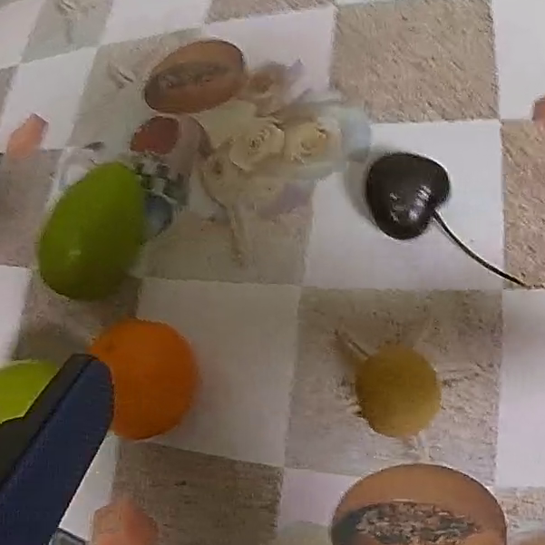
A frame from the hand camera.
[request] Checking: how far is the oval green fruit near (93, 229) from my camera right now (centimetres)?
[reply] 18.8 centimetres
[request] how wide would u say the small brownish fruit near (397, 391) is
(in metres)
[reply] 0.025 metres
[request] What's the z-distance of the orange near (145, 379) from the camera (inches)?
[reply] 6.2 inches
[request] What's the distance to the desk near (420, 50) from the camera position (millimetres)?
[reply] 215 millimetres
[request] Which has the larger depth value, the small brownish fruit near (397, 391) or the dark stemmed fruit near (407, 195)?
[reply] the dark stemmed fruit
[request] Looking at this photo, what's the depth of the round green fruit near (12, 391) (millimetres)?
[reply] 166 millimetres
